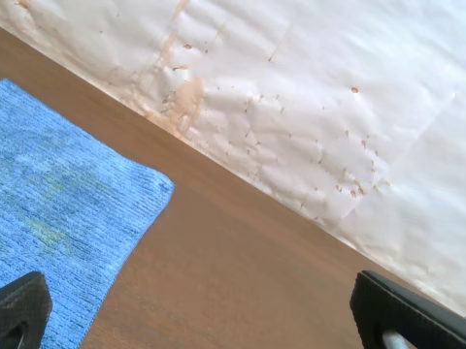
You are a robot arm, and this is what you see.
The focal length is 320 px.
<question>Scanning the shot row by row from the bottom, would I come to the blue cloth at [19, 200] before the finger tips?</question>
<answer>No</answer>
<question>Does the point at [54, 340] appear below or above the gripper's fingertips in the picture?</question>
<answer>Below</answer>
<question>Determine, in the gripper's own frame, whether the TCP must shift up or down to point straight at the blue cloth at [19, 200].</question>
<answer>Down</answer>
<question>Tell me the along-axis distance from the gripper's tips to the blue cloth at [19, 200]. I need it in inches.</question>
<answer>7.3in</answer>
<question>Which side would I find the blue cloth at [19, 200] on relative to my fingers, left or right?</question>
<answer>Left</answer>
